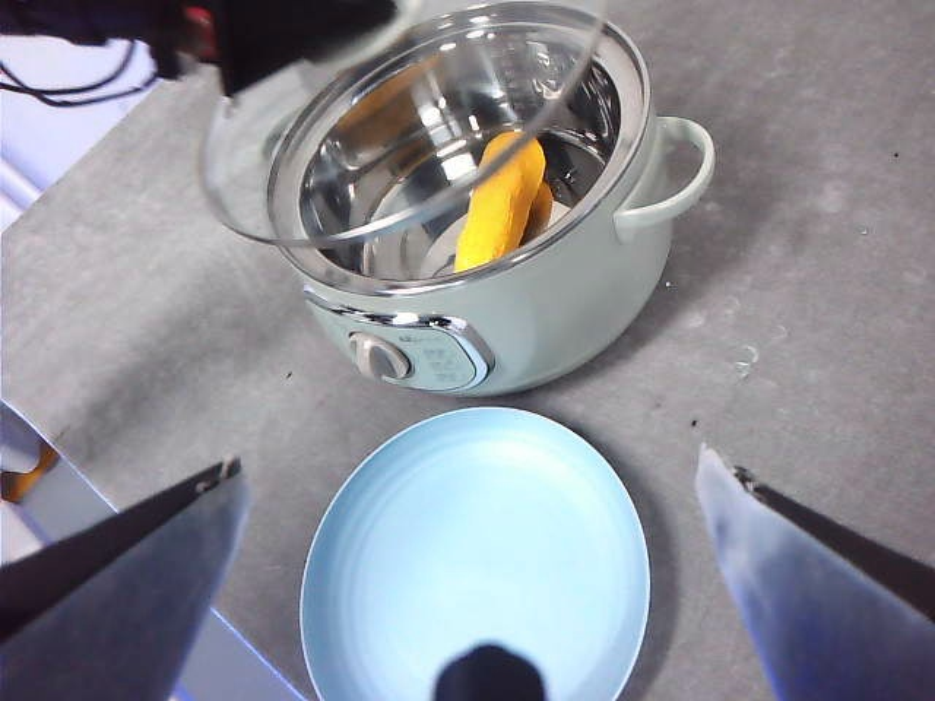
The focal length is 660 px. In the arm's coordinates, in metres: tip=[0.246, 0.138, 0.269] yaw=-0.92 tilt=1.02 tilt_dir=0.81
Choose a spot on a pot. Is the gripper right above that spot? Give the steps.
Pot: pixel (526, 292)
Where the gripper would land: (602, 687)
Error right in the image ~ -0.010 m
Error up in the image ~ 0.166 m
Image right, in the arm's axes = (cos(yaw), sin(yaw)) = (cos(-0.92), sin(-0.92)) = (0.606, -0.796)
Image up, in the arm's axes = (-sin(yaw), cos(yaw)) = (0.796, 0.606)
Move = error right * image right + error up * image up = -0.010 * (0.606, -0.796) + 0.166 * (0.796, 0.606) = (0.126, 0.109) m
Target = tip + move = (0.246, 0.138) + (0.126, 0.109) = (0.372, 0.247) m
Distance to move = sqrt(0.126**2 + 0.109**2) = 0.167 m
Lined up (within 0.02 m)? 0.167 >= 0.02, so no
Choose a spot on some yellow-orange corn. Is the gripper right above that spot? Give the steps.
Yellow-orange corn: pixel (497, 205)
Where the gripper would land: (602, 687)
Error right in the image ~ -0.029 m
Error up in the image ~ 0.261 m
Image right, in the arm's axes = (cos(yaw), sin(yaw)) = (cos(-0.92), sin(-0.92)) = (0.606, -0.796)
Image up, in the arm's axes = (-sin(yaw), cos(yaw)) = (0.796, 0.606)
Move = error right * image right + error up * image up = -0.029 * (0.606, -0.796) + 0.261 * (0.796, 0.606) = (0.190, 0.181) m
Target = tip + move = (0.246, 0.138) + (0.190, 0.181) = (0.436, 0.319) m
Distance to move = sqrt(0.190**2 + 0.181**2) = 0.262 m
Lined up (within 0.02 m)? 0.262 >= 0.02, so no
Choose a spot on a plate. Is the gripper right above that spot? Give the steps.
Plate: pixel (475, 561)
Where the gripper would land: (602, 687)
Error right in the image ~ -0.066 m
Error up in the image ~ 0.069 m
Image right, in the arm's axes = (cos(yaw), sin(yaw)) = (cos(-0.92), sin(-0.92)) = (0.606, -0.796)
Image up, in the arm's axes = (-sin(yaw), cos(yaw)) = (0.796, 0.606)
Move = error right * image right + error up * image up = -0.066 * (0.606, -0.796) + 0.069 * (0.796, 0.606) = (0.015, 0.094) m
Target = tip + move = (0.246, 0.138) + (0.015, 0.094) = (0.261, 0.232) m
Distance to move = sqrt(0.015**2 + 0.094**2) = 0.095 m
Lined up (within 0.02 m)? 0.095 >= 0.02, so no
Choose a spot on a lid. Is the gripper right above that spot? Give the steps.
Lid: pixel (294, 146)
Where the gripper would land: (602, 687)
Error right in the image ~ -0.155 m
Error up in the image ~ 0.305 m
Image right, in the arm's axes = (cos(yaw), sin(yaw)) = (cos(-0.92), sin(-0.92)) = (0.606, -0.796)
Image up, in the arm's axes = (-sin(yaw), cos(yaw)) = (0.796, 0.606)
Move = error right * image right + error up * image up = -0.155 * (0.606, -0.796) + 0.305 * (0.796, 0.606) = (0.149, 0.308) m
Target = tip + move = (0.246, 0.138) + (0.149, 0.308) = (0.395, 0.446) m
Distance to move = sqrt(0.149**2 + 0.308**2) = 0.342 m
Lined up (within 0.02 m)? 0.342 >= 0.02, so no
